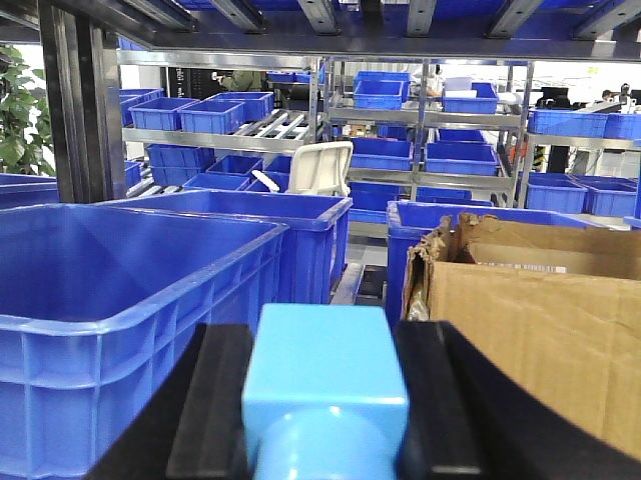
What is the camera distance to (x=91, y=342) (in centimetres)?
25.6

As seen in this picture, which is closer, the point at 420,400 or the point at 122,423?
the point at 420,400

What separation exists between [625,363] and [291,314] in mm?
298

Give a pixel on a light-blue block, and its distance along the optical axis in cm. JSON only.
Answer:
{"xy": [327, 396], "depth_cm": 8.6}

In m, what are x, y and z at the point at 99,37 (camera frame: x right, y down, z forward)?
(-0.372, -0.320, 0.848)

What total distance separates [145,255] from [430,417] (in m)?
0.66

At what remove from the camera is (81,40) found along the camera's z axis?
0.84 m

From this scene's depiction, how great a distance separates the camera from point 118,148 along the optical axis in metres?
0.89

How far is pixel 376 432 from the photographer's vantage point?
0.08 meters

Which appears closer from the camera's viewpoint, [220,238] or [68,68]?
[220,238]

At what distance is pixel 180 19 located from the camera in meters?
0.88

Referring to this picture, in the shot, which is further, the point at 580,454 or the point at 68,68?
the point at 68,68

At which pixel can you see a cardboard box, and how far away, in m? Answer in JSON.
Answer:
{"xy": [541, 329], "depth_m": 0.329}

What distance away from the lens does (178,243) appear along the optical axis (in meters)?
0.67

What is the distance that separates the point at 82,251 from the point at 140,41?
42.3 centimetres

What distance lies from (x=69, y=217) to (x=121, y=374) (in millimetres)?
488

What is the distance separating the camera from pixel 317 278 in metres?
0.71

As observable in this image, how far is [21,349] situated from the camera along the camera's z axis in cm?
24.6

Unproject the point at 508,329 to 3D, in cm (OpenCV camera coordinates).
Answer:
(12.8, 7.1, 33.3)

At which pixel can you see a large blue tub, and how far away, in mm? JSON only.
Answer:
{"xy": [120, 325], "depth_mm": 264}
